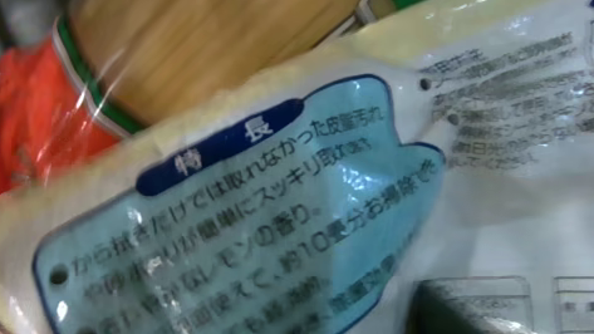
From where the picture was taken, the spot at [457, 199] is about 3.6 inches away.
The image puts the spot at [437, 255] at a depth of 3.5 inches.
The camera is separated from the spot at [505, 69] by 3.6 inches.
